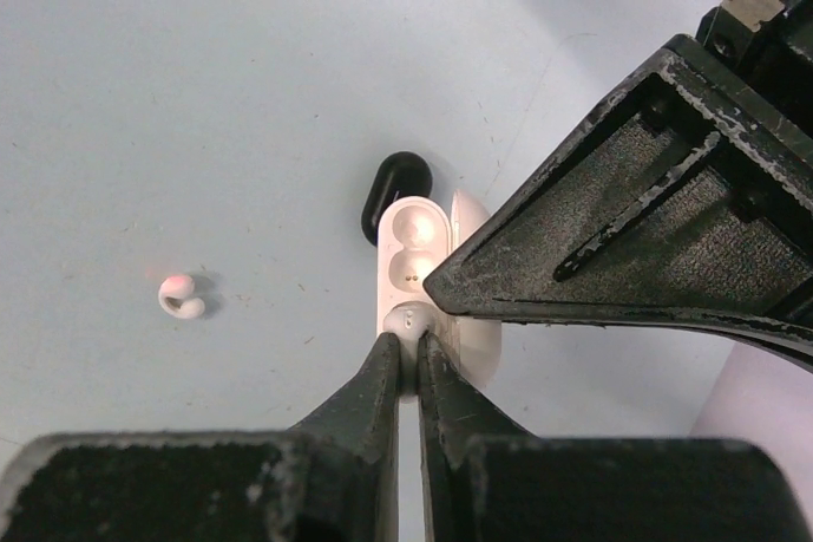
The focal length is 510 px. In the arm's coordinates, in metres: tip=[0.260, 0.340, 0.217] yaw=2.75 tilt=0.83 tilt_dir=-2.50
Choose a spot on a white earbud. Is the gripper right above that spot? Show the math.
White earbud: pixel (411, 318)
Going straight down, the gripper lands at: (257, 259)
Error right in the picture ≈ -0.002 m
Error up in the picture ≈ 0.009 m (as if seen from straight overhead; perspective puts the point's pixel below the landing spot)
Picture right, in the arm's axes = (cos(yaw), sin(yaw)) = (cos(2.75), sin(2.75)) = (-0.924, 0.382)
Picture up, in the arm's axes = (-sin(yaw), cos(yaw)) = (-0.382, -0.924)
Move = error right × picture right + error up × picture up = -0.002 × (-0.924, 0.382) + 0.009 × (-0.382, -0.924) = (-0.002, -0.009) m
New position = tip + move = (0.260, 0.340) + (-0.002, -0.009) = (0.258, 0.331) m
Length of the move = √((-0.002)² + (-0.009)²) = 0.009 m
Lined up (within 0.02 m)? 0.009 < 0.02, so yes
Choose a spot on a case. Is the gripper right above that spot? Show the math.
Case: pixel (412, 254)
Going straight down, the gripper lands at: (257, 259)
Error right in the picture ≈ 0.009 m
Error up in the picture ≈ 0.024 m
Picture right, in the arm's axes = (cos(yaw), sin(yaw)) = (cos(2.75), sin(2.75)) = (-0.924, 0.382)
Picture up, in the arm's axes = (-sin(yaw), cos(yaw)) = (-0.382, -0.924)
Move = error right × picture right + error up × picture up = 0.009 × (-0.924, 0.382) + 0.024 × (-0.382, -0.924) = (-0.017, -0.019) m
New position = tip + move = (0.260, 0.340) + (-0.017, -0.019) = (0.243, 0.321) m
Length of the move = √((-0.017)² + (-0.019)²) = 0.025 m
Lined up (within 0.02 m)? 0.025 ≥ 0.02, so no
